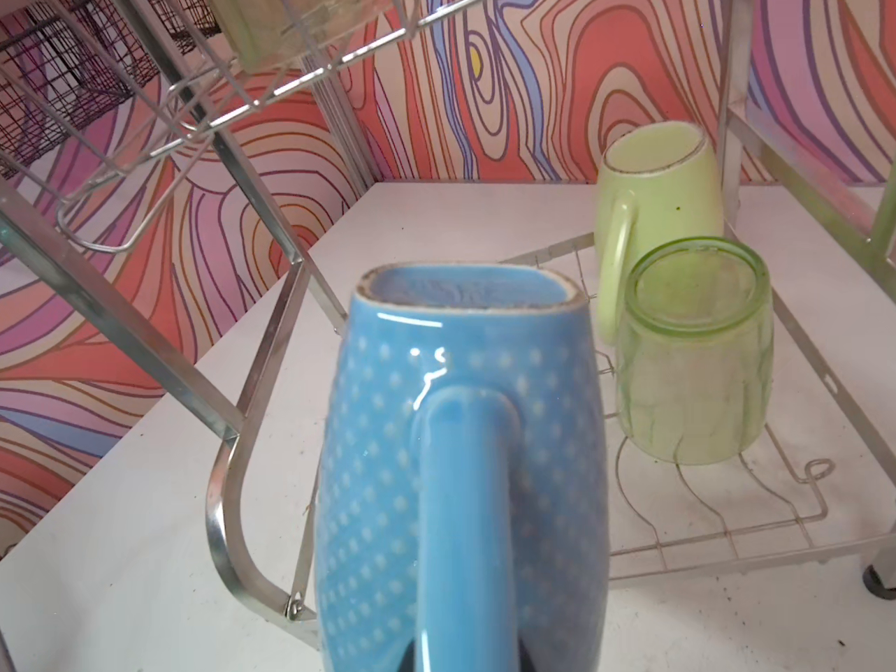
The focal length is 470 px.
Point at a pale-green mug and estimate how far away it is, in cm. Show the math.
Pixel: (660, 195)
Endpoints: (595, 233), (722, 232)
Size in pixels = sqrt((722 - 595)^2 + (233 - 232)^2) = 127 px
Real size: about 7.4 cm
Distance from the camera = focal length * real size / size in pixels = 470 * 7.4 / 127 = 27.4 cm
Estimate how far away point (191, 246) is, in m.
0.65
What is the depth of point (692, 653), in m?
0.25
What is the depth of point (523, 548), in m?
0.09
